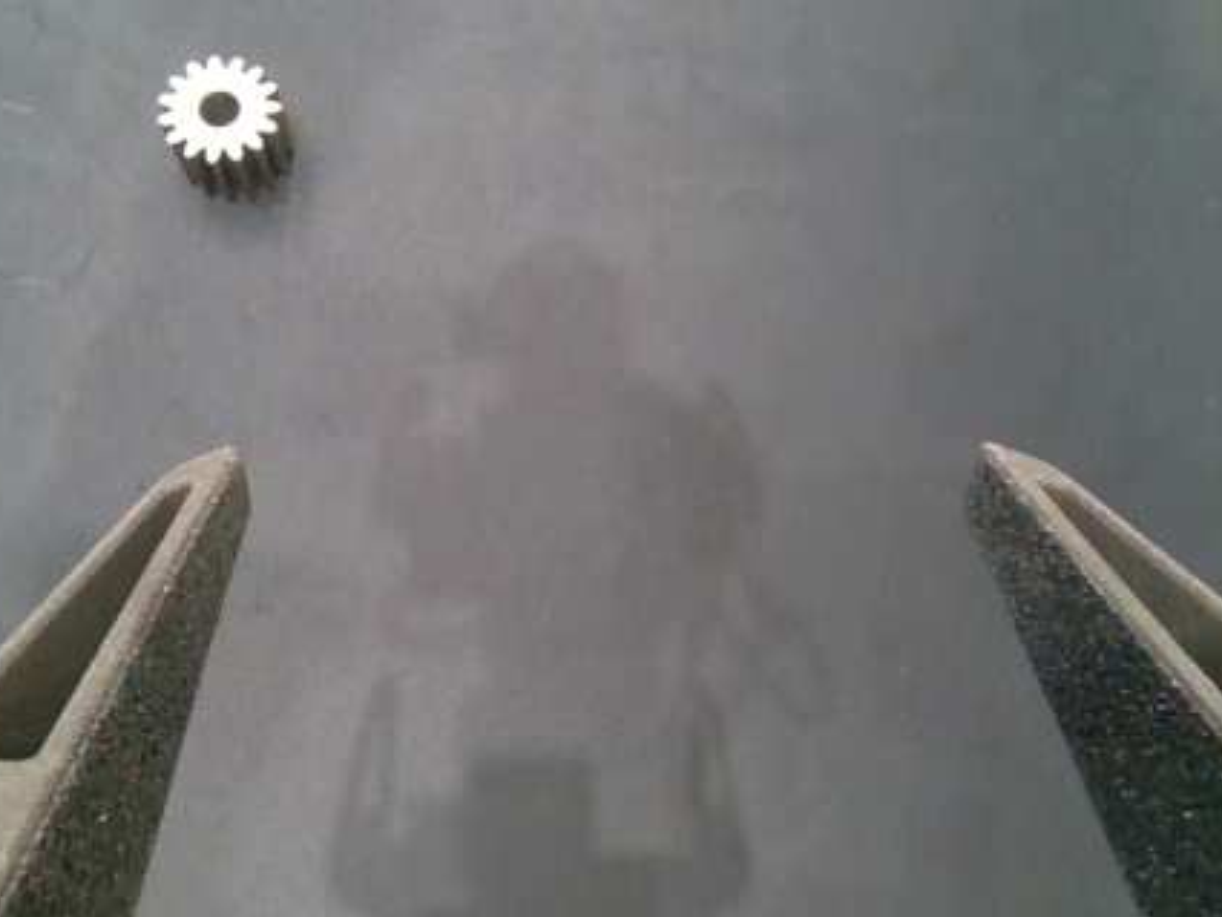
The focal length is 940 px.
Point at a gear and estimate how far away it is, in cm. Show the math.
Location: (225, 113)
Edge pixels: (174, 150), (280, 105)
Apparent size = sqrt((280 - 174)^2 + (150 - 105)^2) = 115 px
True size ≈ 4.0 cm
Distance = focal length * true size / apparent size = 940 * 4.0 / 115 = 32.7 cm
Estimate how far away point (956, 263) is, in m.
0.354
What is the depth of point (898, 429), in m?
0.339
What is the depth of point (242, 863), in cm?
29.9
